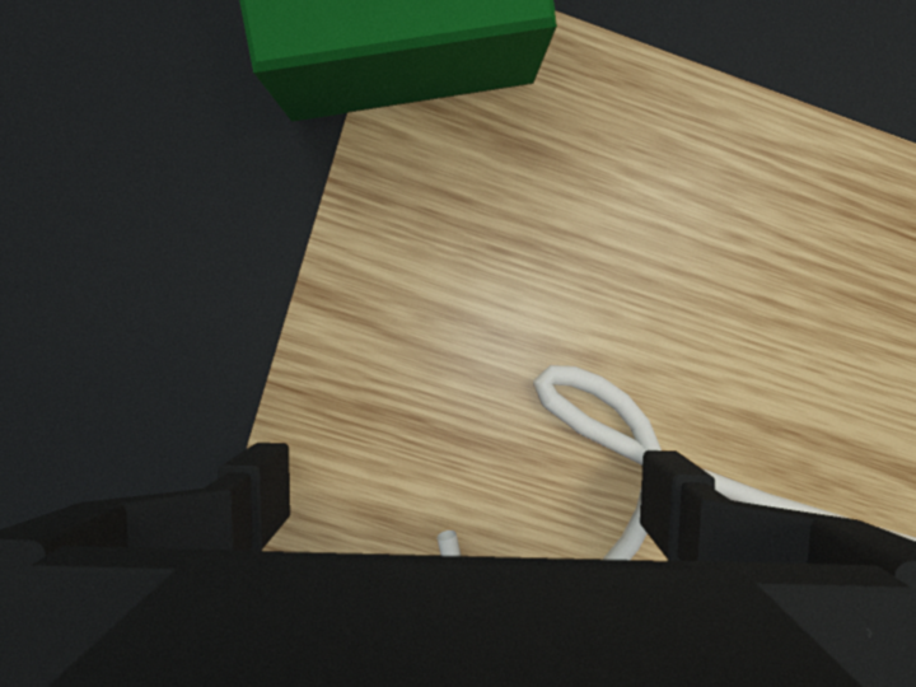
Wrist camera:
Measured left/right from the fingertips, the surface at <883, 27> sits one hundred twelve millimetres to the right.
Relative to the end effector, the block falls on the left.
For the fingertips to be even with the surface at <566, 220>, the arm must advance seven millimetres.
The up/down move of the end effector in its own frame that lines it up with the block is ninety-eight millimetres up.
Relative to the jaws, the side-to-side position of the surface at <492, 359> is eight millimetres to the right.
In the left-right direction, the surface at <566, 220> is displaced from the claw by twenty-seven millimetres to the right.
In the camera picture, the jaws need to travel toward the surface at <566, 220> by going up.
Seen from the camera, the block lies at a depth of ninety-three millimetres.
